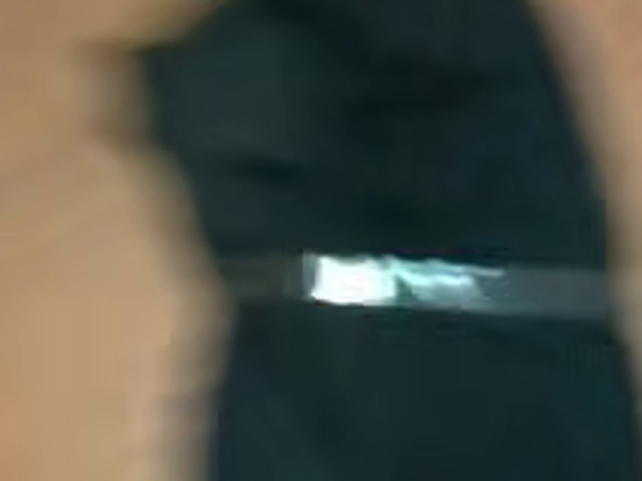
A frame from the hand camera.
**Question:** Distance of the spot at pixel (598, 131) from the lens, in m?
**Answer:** approx. 0.306 m

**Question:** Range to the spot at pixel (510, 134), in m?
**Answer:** approx. 0.296 m

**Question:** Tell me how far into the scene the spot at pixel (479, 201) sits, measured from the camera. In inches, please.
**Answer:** approx. 11.5 in

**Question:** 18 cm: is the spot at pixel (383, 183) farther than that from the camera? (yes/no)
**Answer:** yes

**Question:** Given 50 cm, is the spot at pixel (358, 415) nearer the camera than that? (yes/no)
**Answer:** yes

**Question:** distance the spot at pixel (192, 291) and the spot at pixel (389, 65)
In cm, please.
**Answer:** approx. 9.4 cm

